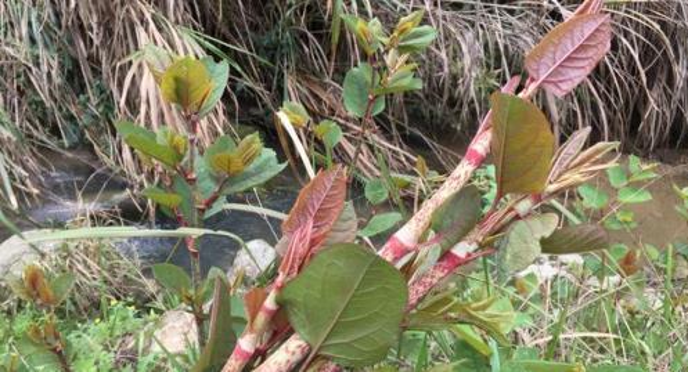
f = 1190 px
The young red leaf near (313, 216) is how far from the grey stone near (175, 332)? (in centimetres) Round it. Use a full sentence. The distance from the grey stone near (175, 332) to the young red leaf near (313, 216) is 104cm.
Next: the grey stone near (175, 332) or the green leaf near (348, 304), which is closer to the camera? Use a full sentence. Checking the grey stone near (175, 332) against the green leaf near (348, 304), the one with less depth is the green leaf.
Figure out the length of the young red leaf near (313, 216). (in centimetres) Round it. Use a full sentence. The span of the young red leaf near (313, 216) along its longest direction is 7cm.
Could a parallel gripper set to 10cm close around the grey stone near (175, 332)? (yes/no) Yes
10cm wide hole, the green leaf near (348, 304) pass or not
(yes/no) Yes
